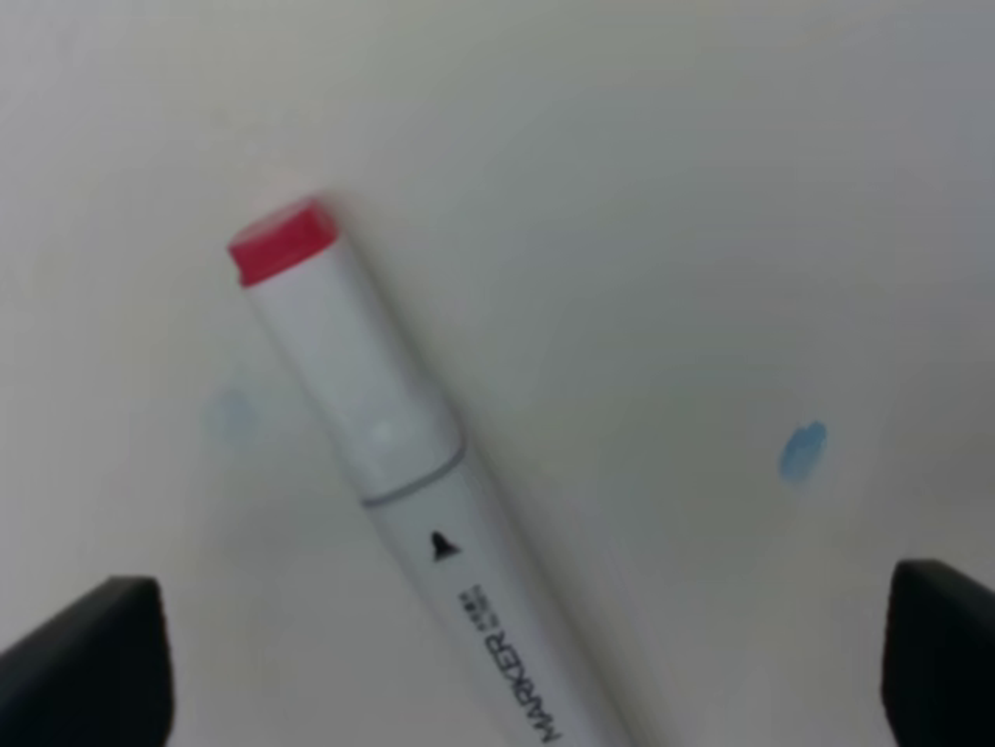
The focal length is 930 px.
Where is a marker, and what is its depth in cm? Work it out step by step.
Position in the image: (429, 498)
Edges: (373, 523), (477, 464)
Size in the image = sqrt((477 - 373)^2 + (523 - 464)^2) = 120 px
True size: about 1.8 cm
Distance = focal length * true size / size in the image = 930 * 1.8 / 120 = 13.9 cm
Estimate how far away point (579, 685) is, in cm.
16.6
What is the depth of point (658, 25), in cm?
12.1
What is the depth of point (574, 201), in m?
0.131
